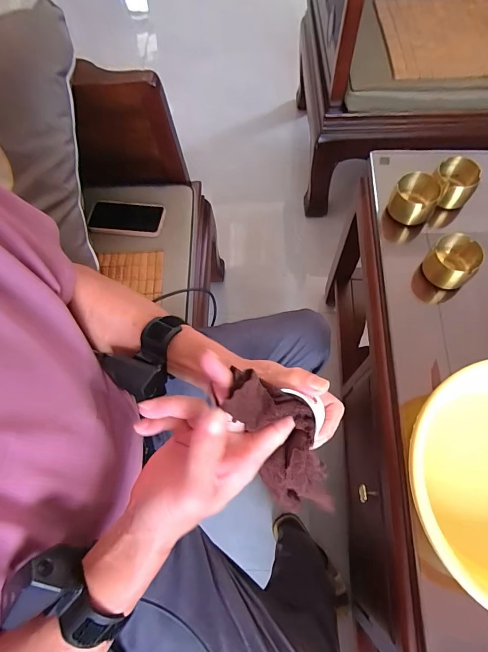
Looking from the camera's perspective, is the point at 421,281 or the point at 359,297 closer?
the point at 421,281

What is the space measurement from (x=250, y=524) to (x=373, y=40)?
140.3 cm

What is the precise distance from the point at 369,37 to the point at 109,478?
127.6cm

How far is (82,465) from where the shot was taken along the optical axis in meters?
0.33

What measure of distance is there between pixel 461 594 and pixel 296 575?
0.27 metres

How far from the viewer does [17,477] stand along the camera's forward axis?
264 mm

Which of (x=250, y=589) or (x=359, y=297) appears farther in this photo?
(x=359, y=297)

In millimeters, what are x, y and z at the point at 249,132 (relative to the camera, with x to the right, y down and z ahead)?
(26, -773, 1497)

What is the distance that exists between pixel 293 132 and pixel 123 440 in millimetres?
1356

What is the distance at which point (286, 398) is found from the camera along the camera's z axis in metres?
0.29

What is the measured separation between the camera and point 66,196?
652mm

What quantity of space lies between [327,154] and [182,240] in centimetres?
56.9

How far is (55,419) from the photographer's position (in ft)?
0.99

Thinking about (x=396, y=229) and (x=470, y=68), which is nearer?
(x=396, y=229)

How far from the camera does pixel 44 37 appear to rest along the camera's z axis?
56.0 centimetres

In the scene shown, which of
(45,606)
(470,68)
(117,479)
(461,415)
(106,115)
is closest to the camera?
(45,606)

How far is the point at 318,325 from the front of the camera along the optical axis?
2.065 ft

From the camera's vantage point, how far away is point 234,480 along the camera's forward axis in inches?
10.08

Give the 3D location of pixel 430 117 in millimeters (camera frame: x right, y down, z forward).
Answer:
(492, -540, 955)

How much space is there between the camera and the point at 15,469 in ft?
0.86

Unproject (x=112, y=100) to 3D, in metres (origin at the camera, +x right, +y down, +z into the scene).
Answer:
(-0.231, -0.393, 0.668)

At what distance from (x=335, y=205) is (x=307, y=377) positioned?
120.5 centimetres

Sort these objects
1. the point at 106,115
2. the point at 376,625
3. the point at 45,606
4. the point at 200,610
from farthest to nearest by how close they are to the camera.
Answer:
the point at 106,115 → the point at 376,625 → the point at 200,610 → the point at 45,606
